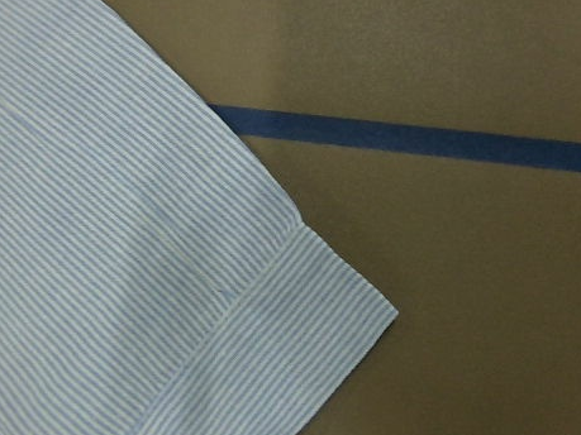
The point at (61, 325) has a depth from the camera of 8.1 inches.
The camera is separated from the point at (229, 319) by 8.0 inches.
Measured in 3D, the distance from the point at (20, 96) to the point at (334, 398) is 6.2 inches.
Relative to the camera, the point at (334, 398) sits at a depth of 7.8 inches.
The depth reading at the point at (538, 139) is 7.9 inches.
